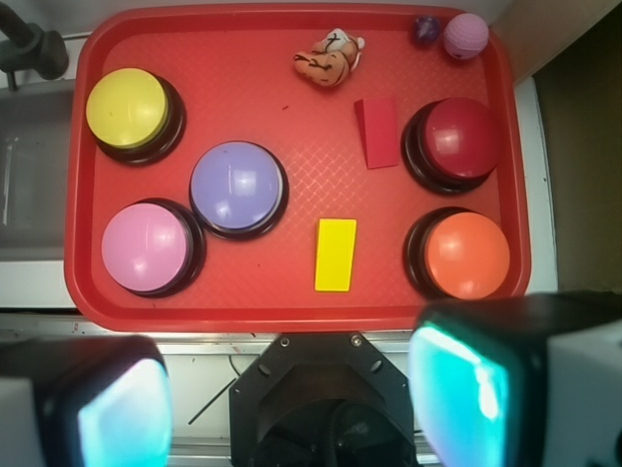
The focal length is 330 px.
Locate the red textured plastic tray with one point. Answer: 288,304
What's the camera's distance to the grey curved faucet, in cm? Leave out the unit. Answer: 25.9
